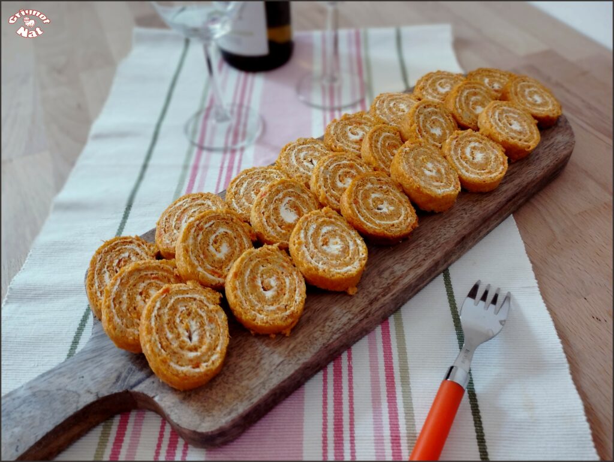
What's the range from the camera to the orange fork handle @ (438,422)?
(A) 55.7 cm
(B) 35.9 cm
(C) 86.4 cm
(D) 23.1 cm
B

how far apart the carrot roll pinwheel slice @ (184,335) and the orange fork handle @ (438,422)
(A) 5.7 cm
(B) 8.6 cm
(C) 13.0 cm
C

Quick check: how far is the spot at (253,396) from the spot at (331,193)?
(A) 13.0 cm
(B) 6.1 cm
A

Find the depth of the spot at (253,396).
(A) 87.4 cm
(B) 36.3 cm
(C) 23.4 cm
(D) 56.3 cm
B

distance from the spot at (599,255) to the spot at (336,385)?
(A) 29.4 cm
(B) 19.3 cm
B

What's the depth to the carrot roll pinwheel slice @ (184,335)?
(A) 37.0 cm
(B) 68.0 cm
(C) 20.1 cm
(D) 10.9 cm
A

